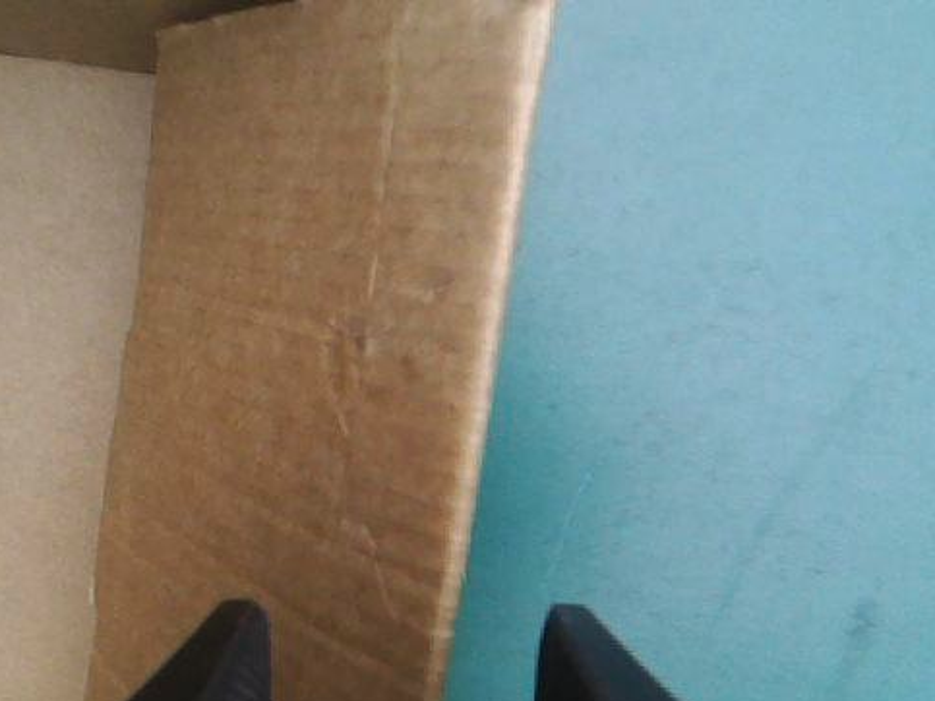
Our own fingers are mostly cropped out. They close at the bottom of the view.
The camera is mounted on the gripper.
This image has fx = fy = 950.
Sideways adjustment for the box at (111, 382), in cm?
Maybe 7 centimeters to the left.
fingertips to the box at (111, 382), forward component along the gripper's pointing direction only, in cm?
Around 11 centimeters forward.
